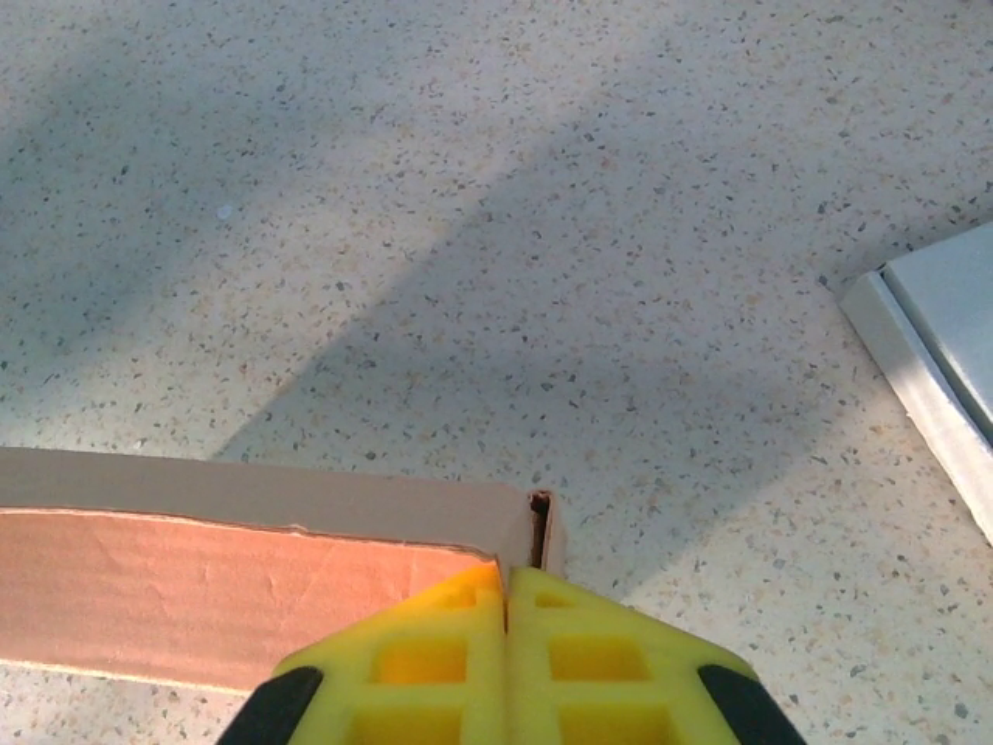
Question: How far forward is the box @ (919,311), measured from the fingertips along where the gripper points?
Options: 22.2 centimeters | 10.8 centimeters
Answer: 10.8 centimeters

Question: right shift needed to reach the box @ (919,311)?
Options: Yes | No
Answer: Yes

